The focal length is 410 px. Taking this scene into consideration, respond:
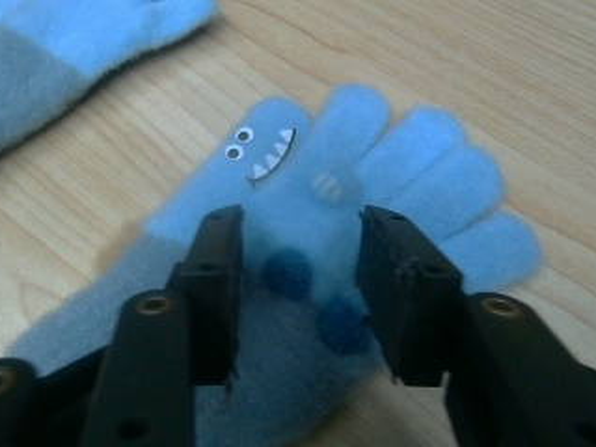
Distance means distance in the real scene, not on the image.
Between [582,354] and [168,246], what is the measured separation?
0.371 feet

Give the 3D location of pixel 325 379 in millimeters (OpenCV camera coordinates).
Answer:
(7, 40, 104)

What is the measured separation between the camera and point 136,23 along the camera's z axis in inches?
5.25

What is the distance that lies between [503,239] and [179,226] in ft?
0.29

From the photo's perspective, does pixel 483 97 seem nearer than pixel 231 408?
No

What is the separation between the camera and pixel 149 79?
0.14 meters

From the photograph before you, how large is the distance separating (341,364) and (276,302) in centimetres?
2.3

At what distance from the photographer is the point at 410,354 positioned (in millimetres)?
73

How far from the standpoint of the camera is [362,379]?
0.10 metres

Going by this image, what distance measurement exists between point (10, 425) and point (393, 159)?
10.1 cm

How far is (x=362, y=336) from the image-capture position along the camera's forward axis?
0.10m

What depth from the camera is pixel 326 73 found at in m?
0.14

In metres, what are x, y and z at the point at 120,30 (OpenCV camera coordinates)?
(-0.060, -0.065, 0.131)

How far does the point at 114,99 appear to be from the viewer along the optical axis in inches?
5.28

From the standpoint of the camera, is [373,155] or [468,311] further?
[373,155]

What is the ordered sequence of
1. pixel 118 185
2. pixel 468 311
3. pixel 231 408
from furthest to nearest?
pixel 118 185, pixel 231 408, pixel 468 311

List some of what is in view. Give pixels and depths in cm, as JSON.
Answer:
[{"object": "monster glove", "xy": [352, 187], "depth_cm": 11.0}]

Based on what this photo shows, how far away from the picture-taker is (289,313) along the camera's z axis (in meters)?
0.11
